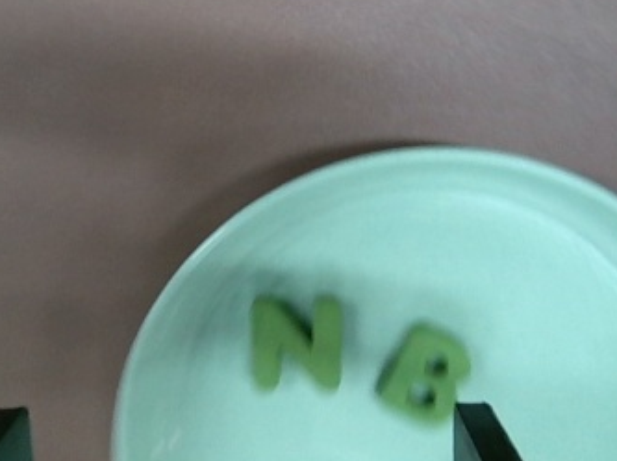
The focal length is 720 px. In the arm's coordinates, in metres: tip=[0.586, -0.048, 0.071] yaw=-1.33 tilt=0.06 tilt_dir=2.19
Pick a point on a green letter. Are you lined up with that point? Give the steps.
Green letter: pixel (282, 334)
Spot straight below the gripper: (265, 312)
Error right in the image ≈ 0.006 m
Error up in the image ≈ -0.007 m
Image right, in the arm's axes = (cos(yaw), sin(yaw)) = (cos(-1.33), sin(-1.33)) = (0.238, -0.971)
Image up, in the arm's axes = (-sin(yaw), cos(yaw)) = (0.971, 0.238)
Move = error right × image right + error up × image up = 0.006 × (0.238, -0.971) + (-0.007) × (0.971, 0.238) = (-0.005, -0.007) m
Target = tip + move = (0.586, -0.048) + (-0.005, -0.007) = (0.581, -0.055) m
Distance to move = √((-0.005)² + (-0.007)²) = 0.009 m
Lined up (within 0.02 m)? 0.009 < 0.02, so yes
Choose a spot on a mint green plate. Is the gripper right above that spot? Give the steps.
Mint green plate: pixel (608, 361)
Spot straight below the gripper: (265, 312)
Error right in the image ≈ 0.112 m
Error up in the image ≈ -0.018 m
Image right, in the arm's axes = (cos(yaw), sin(yaw)) = (cos(-1.33), sin(-1.33)) = (0.238, -0.971)
Image up, in the arm's axes = (-sin(yaw), cos(yaw)) = (0.971, 0.238)
Move = error right × image right + error up × image up = 0.112 × (0.238, -0.971) + (-0.018) × (0.971, 0.238) = (0.009, -0.113) m
Target = tip + move = (0.586, -0.048) + (0.009, -0.113) = (0.595, -0.161) m
Distance to move = √(0.009² + (-0.113)²) = 0.113 m
Lined up (within 0.02 m)? 0.113 ≥ 0.02, so no
